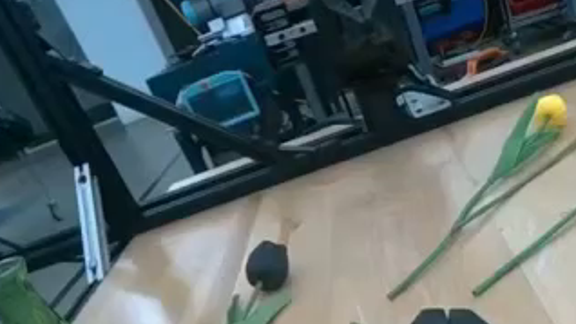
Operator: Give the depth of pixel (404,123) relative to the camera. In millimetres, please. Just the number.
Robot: 730
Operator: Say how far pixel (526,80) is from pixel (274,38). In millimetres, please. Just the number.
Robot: 334
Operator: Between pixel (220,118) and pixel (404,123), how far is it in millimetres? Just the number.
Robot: 2143
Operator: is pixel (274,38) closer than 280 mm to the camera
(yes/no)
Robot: no
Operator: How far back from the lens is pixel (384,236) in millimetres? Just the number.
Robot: 514
